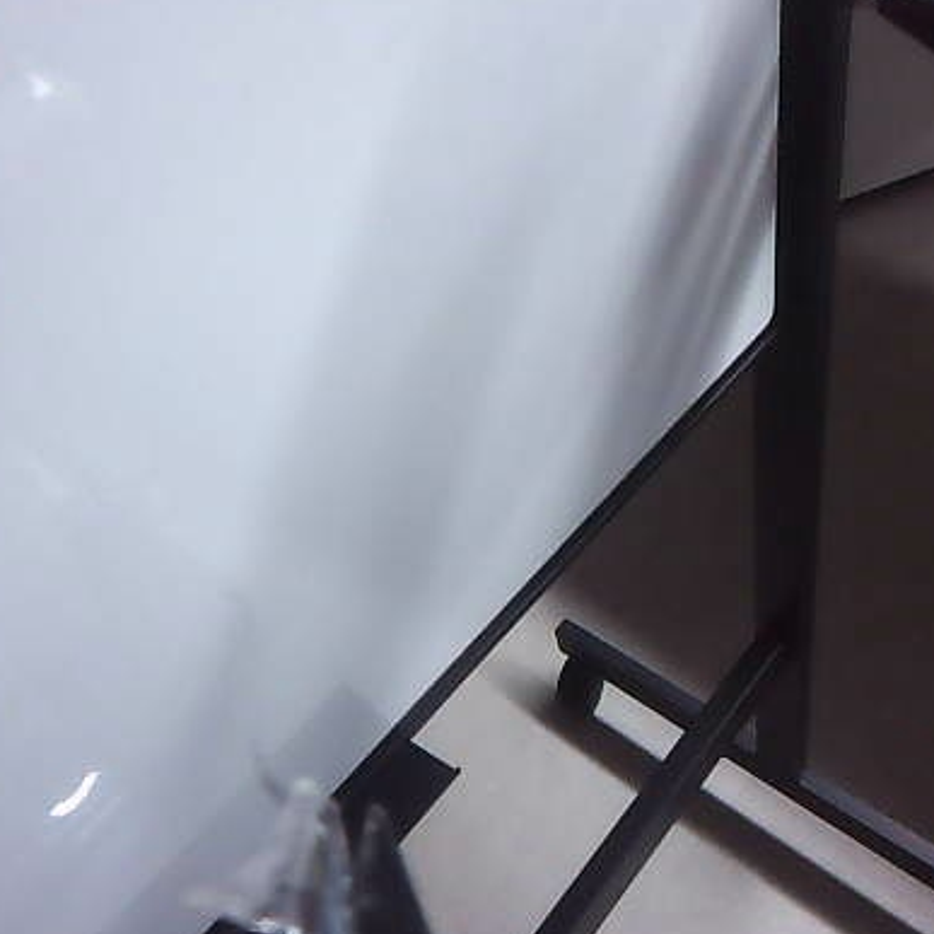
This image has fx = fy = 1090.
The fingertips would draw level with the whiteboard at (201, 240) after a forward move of 0.225 metres.
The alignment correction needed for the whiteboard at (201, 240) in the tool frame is 0.062 metres to the left and 0.026 metres down.
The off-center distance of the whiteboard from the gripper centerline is 0.062 metres to the left.
